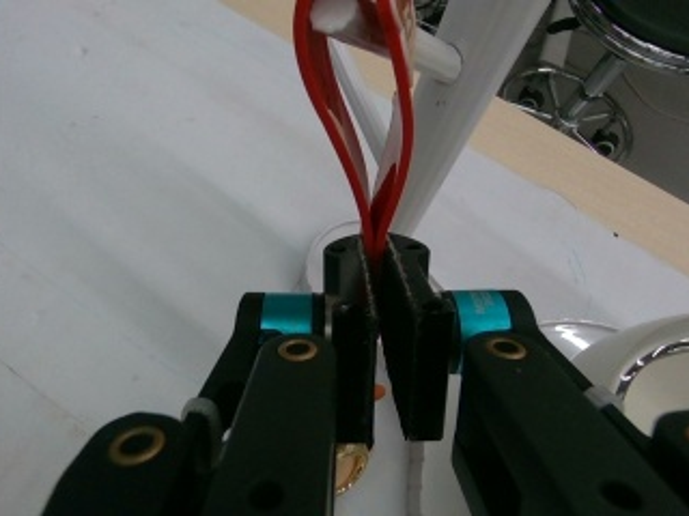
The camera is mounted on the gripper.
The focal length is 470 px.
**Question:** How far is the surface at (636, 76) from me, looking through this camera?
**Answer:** ~146.2 cm

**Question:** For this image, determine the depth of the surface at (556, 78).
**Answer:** ~123.6 cm

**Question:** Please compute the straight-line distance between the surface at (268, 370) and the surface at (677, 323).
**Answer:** ~13.2 cm

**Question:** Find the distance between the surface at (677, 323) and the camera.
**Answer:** ~14.1 cm

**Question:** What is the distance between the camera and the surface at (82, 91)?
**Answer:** ~25.4 cm

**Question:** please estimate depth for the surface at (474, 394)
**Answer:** ~6.9 cm

